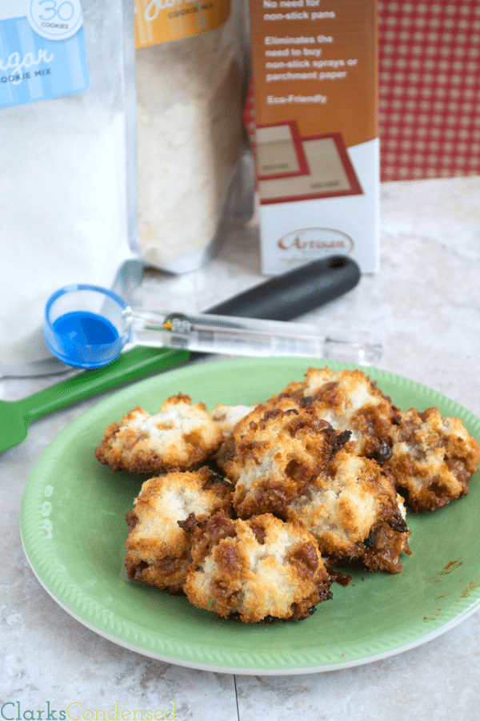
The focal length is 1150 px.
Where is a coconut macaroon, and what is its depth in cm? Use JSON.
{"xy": [256, 569], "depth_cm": 45.2}
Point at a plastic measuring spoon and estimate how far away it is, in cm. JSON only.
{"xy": [118, 325], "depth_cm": 62.1}
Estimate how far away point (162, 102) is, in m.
0.641
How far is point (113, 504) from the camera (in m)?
0.515
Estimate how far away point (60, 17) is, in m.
0.551
